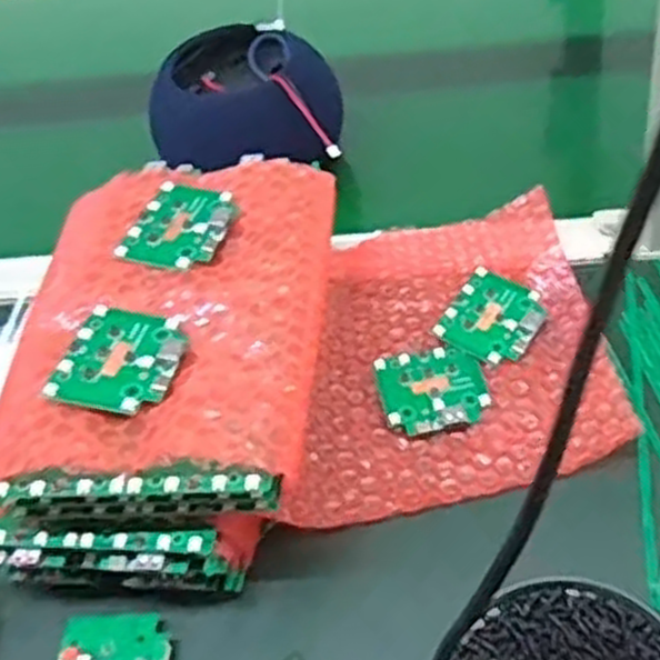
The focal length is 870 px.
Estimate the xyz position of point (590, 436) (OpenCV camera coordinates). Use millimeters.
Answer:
(136, 55, 450)

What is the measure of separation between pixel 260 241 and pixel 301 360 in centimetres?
8.2

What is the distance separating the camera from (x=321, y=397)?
0.500 meters

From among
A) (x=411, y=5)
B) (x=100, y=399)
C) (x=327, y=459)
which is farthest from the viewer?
(x=411, y=5)

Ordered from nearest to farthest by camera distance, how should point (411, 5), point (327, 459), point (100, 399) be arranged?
1. point (100, 399)
2. point (327, 459)
3. point (411, 5)

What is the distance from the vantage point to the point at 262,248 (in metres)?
0.465

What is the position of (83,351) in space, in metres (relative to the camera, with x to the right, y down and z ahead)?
(-0.115, 0.009, 0.430)

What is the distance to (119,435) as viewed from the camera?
405 millimetres

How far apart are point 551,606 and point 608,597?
26mm

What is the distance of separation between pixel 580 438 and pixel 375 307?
0.154 meters

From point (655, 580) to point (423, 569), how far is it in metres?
0.110

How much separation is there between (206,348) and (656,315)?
263 millimetres

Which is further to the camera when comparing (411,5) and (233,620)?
(411,5)

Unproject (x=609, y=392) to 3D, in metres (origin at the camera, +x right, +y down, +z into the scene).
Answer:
(0.150, 0.033, 0.458)

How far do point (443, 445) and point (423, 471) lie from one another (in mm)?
19

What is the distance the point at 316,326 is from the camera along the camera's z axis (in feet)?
1.432

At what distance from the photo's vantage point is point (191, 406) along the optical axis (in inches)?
15.86

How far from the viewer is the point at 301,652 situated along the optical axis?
0.422 metres

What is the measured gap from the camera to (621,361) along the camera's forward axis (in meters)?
0.489

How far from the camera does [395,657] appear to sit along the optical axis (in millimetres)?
415

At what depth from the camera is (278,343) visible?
0.418 metres

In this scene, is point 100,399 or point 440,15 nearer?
point 100,399
